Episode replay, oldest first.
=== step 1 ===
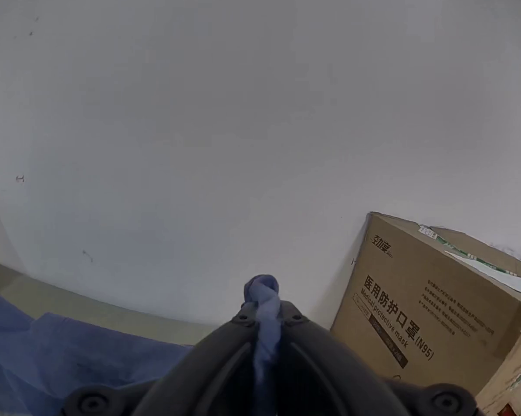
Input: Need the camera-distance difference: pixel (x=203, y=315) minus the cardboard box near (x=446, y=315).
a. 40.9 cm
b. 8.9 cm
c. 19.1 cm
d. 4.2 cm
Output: a.
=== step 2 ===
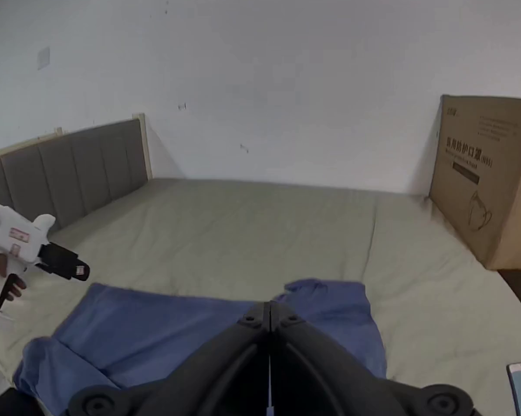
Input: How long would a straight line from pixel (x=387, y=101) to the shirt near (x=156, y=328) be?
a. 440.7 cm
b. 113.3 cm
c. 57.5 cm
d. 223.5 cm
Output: b.
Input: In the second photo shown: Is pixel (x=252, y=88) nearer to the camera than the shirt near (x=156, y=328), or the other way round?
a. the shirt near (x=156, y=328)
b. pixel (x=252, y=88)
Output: a.
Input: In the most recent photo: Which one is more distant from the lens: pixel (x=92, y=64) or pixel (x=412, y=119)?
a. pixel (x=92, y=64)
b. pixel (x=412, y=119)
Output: a.
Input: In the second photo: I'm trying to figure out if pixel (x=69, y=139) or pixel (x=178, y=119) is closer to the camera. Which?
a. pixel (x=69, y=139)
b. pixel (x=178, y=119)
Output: a.
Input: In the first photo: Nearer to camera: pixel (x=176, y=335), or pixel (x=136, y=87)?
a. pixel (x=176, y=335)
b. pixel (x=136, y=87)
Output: b.
